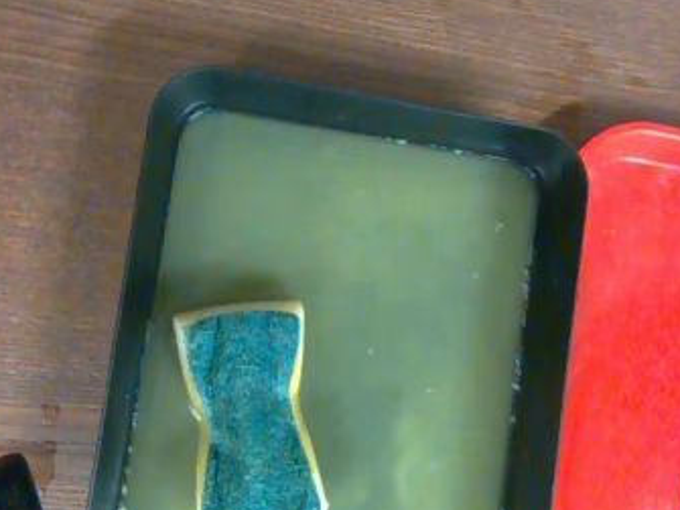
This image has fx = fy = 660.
1. Does reaching the sponge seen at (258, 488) mean moving the hand left or right?
left
2. How far should the end effector advance along its axis to be level with the sponge? Give it in cm. Round it.
13 cm
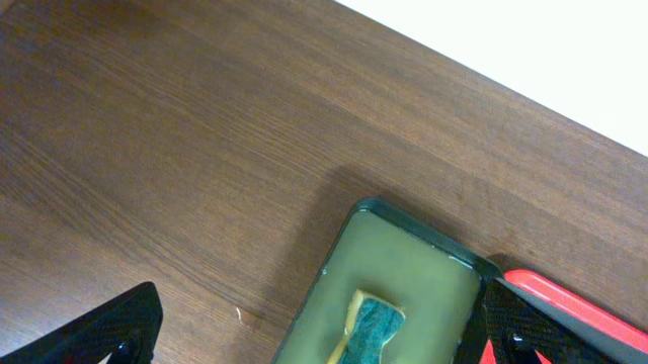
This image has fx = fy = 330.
3. Does reaching the sponge mean moving the hand left or right?
right
4. How far should the end effector advance along its axis to be level with the sponge? Give it in cm. Round it.
17 cm
